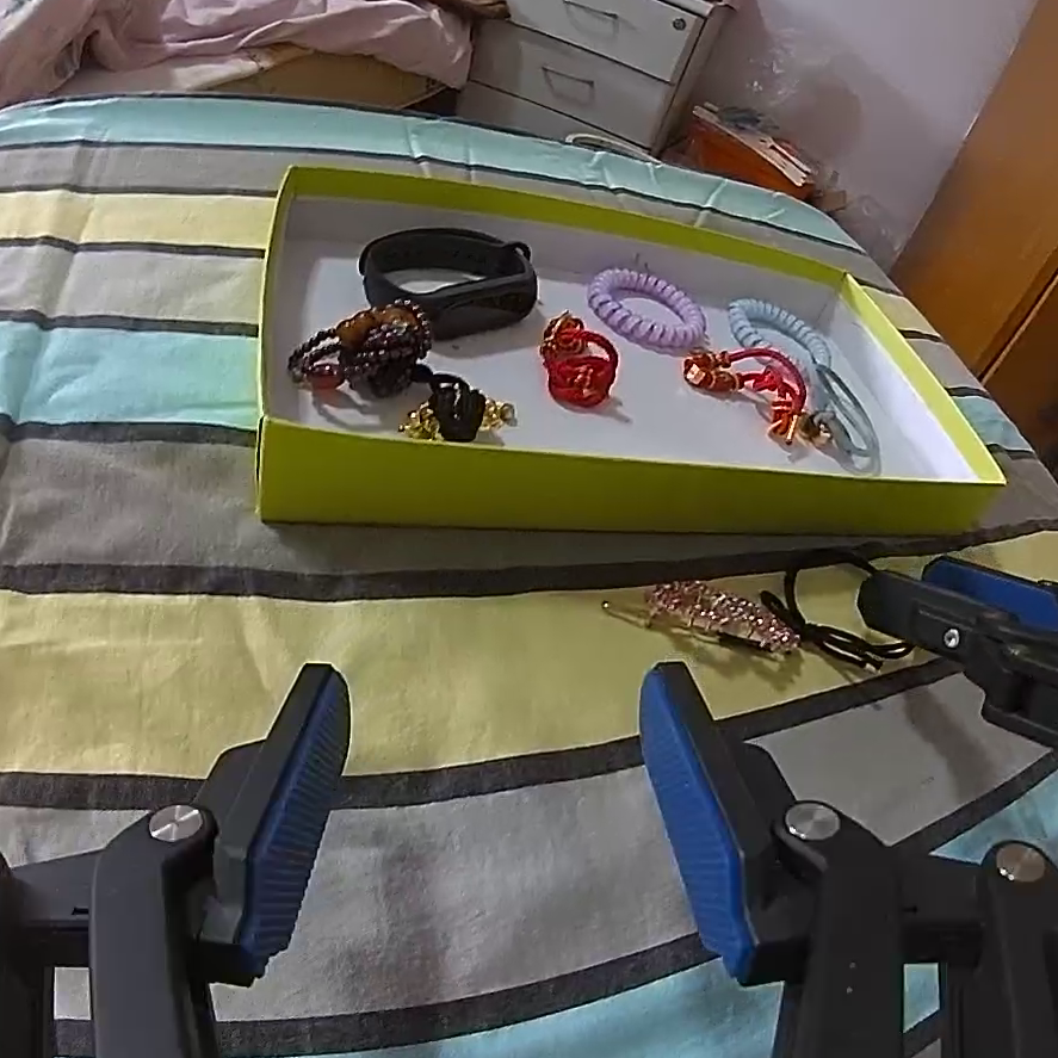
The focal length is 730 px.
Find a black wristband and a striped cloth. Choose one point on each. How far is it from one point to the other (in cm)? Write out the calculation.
Black wristband: pixel (497, 298), depth ≈ 25.2 cm
Striped cloth: pixel (1, 600), depth ≈ 13.9 cm
Offset across the image ≈ 14.7 cm
Depth offset = 25.2 - 13.9 = 11.3 cm
Total distance = √(offset across the image² + depth offset²) = √(14.7² + 11.3²) = 18.5 cm
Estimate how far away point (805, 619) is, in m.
0.212
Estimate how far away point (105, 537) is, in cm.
16.0
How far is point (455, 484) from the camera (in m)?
0.182
